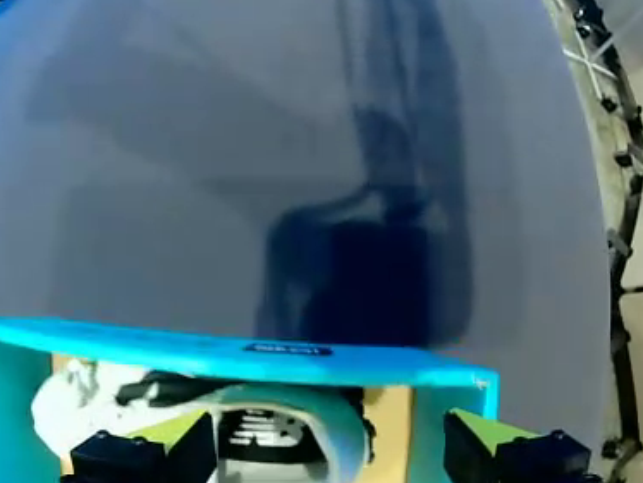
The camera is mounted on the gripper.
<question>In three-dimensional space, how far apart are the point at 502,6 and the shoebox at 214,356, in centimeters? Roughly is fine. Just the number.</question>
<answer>56</answer>
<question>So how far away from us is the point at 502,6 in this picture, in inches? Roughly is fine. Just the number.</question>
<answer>16</answer>
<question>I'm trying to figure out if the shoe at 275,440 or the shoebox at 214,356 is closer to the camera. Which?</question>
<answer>shoebox</answer>
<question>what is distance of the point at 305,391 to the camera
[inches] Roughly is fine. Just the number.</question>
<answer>8</answer>
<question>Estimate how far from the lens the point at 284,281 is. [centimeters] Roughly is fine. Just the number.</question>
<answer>31</answer>
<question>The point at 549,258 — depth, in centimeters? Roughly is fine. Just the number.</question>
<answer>32</answer>
